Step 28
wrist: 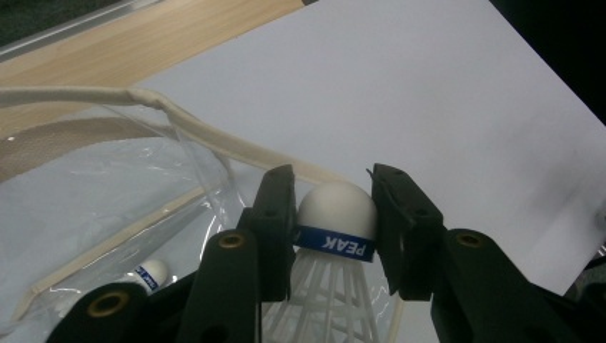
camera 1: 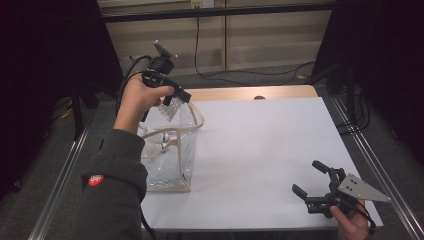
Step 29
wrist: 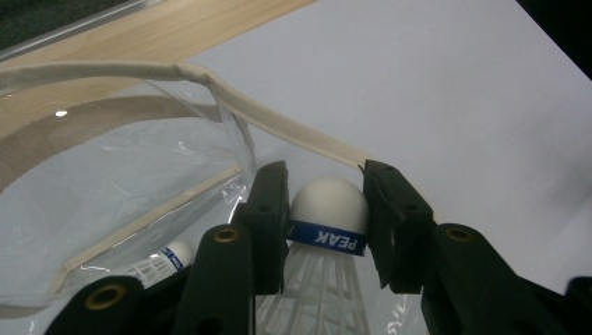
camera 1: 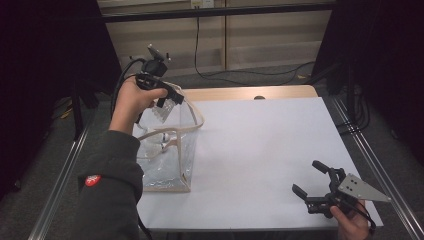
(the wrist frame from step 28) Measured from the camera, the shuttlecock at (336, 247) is 3.5 inches away.
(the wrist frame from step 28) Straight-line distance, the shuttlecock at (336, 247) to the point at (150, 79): 13.5 inches.
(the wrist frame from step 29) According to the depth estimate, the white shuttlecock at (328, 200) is 3.6 inches from the camera.
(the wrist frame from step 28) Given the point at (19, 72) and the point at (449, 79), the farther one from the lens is the point at (449, 79).
